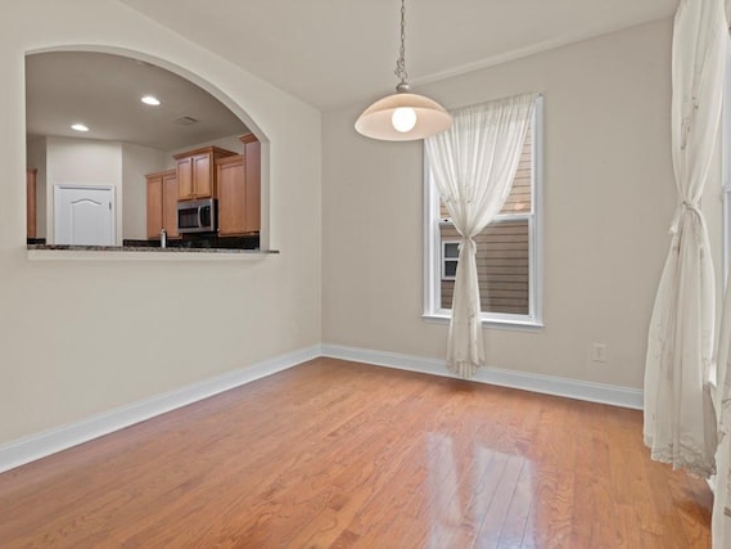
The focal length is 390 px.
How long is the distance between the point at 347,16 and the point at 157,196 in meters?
4.40

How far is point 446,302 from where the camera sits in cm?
377

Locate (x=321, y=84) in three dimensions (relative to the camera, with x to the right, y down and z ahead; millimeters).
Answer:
(-412, -1775, 3643)

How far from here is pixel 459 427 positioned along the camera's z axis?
2.56 m

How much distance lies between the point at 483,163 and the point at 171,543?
10.6 ft

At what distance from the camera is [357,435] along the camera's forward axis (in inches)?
96.2

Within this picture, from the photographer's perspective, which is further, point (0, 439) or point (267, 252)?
point (267, 252)

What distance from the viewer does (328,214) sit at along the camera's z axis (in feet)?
14.0

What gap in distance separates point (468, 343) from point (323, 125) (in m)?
2.76

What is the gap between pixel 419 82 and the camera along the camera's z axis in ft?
12.1

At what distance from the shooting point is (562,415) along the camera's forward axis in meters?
2.75

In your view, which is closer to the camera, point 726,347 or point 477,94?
point 726,347

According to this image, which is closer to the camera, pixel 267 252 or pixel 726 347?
pixel 726 347

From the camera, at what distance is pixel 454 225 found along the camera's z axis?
3590mm

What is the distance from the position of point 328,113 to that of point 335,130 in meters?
0.22

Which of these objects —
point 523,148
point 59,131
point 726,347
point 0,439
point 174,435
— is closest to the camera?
point 726,347

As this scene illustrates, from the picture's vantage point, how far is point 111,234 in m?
5.75

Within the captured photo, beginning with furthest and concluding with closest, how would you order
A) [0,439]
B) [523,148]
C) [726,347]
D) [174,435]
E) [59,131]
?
[59,131]
[523,148]
[174,435]
[0,439]
[726,347]

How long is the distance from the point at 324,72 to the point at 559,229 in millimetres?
2379

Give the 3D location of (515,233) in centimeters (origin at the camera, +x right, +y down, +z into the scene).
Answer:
(128, -35, 340)

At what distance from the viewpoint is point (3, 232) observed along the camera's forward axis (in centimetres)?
198

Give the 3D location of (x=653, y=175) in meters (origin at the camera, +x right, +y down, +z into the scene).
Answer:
(2.00, -0.69, 2.80)

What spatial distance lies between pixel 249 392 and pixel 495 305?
7.32ft
